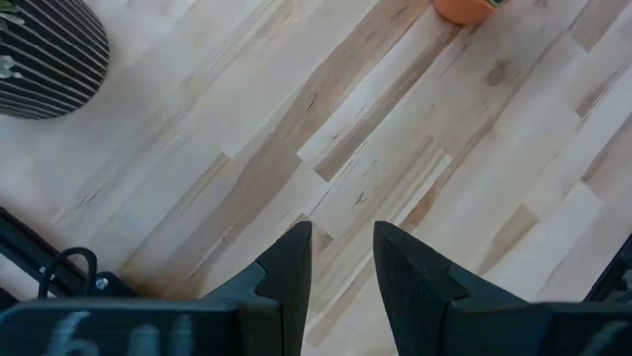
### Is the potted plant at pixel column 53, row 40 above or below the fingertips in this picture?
above

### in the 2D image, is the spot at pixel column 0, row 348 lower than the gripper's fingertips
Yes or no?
yes

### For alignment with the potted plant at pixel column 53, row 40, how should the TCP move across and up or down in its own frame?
left: 20.4 cm, up: 7.3 cm

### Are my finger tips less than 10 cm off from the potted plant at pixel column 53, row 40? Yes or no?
no

